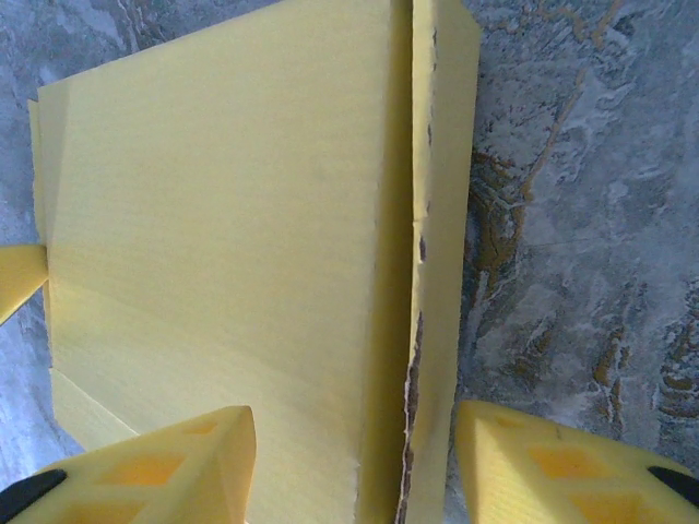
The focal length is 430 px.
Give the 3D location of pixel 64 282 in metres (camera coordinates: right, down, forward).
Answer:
(-0.131, 0.009, 0.193)

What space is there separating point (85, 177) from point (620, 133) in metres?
0.182

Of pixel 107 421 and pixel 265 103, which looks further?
pixel 107 421

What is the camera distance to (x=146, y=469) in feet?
0.229

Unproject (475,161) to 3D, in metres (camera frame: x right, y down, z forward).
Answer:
(0.031, -0.025, 0.106)

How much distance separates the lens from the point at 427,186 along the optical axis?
82 millimetres

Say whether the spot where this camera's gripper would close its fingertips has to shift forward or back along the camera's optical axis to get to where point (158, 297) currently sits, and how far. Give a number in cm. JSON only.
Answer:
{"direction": "forward", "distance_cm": 5.3}

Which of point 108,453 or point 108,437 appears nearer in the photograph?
point 108,453

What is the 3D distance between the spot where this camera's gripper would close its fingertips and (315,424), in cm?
1.4

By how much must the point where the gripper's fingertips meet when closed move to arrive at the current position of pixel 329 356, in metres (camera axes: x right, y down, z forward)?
(-0.006, -0.014, 0.006)

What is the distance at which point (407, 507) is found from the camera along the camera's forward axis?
0.312 ft

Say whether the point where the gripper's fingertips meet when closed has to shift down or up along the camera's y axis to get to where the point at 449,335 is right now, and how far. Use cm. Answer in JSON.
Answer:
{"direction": "up", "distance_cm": 1.9}

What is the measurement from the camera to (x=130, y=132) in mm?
146

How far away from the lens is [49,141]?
187 mm

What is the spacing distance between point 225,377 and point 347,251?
0.061 meters

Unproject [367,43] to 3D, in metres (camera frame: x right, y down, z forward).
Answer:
(0.003, -0.045, 0.086)

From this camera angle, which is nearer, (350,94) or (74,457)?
(74,457)

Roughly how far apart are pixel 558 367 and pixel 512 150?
5.2 cm

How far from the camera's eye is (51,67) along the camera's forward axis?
262mm

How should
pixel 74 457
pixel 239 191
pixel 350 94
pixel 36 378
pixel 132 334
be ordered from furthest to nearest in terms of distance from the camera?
pixel 36 378, pixel 132 334, pixel 239 191, pixel 350 94, pixel 74 457

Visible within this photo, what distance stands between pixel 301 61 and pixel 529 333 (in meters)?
0.084

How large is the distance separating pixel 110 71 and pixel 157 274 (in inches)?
3.00

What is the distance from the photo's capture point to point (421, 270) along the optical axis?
0.270 feet

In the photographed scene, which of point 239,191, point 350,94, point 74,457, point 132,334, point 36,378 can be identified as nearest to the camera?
point 74,457

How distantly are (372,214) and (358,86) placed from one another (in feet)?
0.088

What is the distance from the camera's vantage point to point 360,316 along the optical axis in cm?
9.3

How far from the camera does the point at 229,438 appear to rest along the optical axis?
78 mm
